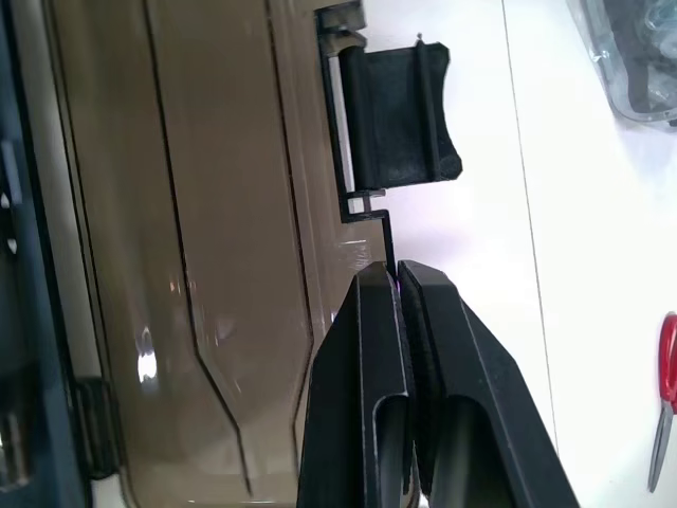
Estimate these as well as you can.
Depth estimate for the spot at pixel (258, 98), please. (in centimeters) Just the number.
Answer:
12.2
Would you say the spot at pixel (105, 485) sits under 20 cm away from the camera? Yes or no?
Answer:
Yes
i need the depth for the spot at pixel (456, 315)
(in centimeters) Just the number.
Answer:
7.1
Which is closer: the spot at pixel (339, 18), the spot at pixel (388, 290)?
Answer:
spot at pixel (388, 290)
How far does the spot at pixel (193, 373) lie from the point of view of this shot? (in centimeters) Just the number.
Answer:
12.6
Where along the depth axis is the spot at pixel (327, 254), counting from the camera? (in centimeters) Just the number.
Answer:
12.4
